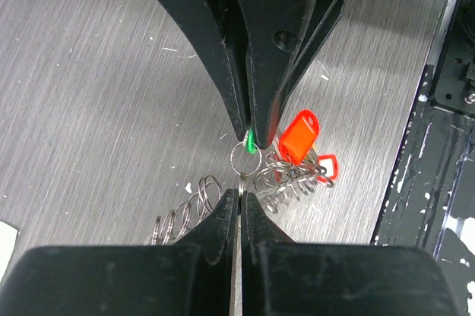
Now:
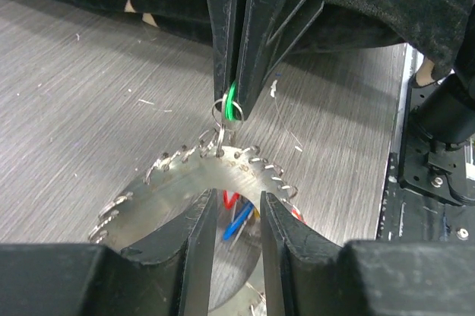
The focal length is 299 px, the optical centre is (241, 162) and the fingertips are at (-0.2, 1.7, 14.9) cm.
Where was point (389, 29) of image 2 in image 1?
out of view
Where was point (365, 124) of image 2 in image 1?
[402, 32]
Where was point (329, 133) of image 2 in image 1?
[358, 52]
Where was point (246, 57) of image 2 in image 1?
[258, 115]
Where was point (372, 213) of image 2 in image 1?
[395, 138]
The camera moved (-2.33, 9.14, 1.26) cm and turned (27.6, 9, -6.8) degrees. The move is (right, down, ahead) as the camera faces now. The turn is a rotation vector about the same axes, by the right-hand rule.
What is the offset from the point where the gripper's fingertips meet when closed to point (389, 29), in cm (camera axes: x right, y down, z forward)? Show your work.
In image 1: out of view, so can't triangulate
Depth by eye ~ 30.5 cm
Right of the camera ~ 15.3 cm
Down from the camera ~ -13.8 cm
Offset = (right, down, depth) - fingertips = (15.3, -13.8, 30.5) - (-0.2, 1.7, 14.9) = (15.5, -15.5, 15.6) cm
Between the fingers? no
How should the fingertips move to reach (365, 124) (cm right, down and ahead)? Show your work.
In image 1: (402, 32)
Lens distortion: small
With the camera's turn undone = (402, 32) rotated by (-27.6, -9, 6.8) degrees = (341, 201)
Disparity in y = 201 - 124 = 77 px
Pixels from centre = 201 - 162 = 39 px
Depth = (focal length * move down - pixels from centre * move ahead) / disparity = (299 * 9.14 - 39 * 1.26) / 77 = (2732.86 - 49.14) / 77 = 2683.72 / 77 = 34.9 cm
Right of the camera = (x - centre x) * depth / focal length = (365 - 241) * 34.9 / 299 = 14.5 cm
Down from the camera = (y - centre y) * depth / focal length = (124 - 162) * 34.9 / 299 = -4.4 cm
Offset = (right, down, depth) - fingertips = (14.5, -4.4, 34.9) - (-0.2, 1.7, 14.9) = (14.7, -6.1, 20.0) cm
Between the fingers? no
